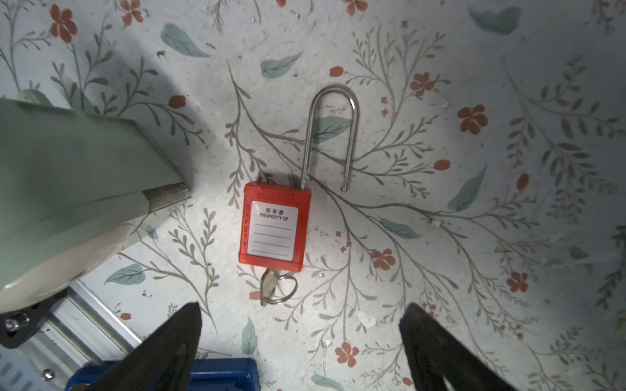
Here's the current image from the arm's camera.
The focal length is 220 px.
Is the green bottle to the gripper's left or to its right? left
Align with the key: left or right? left
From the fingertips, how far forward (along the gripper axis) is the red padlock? roughly 4.5cm
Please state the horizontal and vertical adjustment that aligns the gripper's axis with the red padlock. 1.5cm to the left and 1.0cm up
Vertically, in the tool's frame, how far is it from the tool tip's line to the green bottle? 5.1cm up
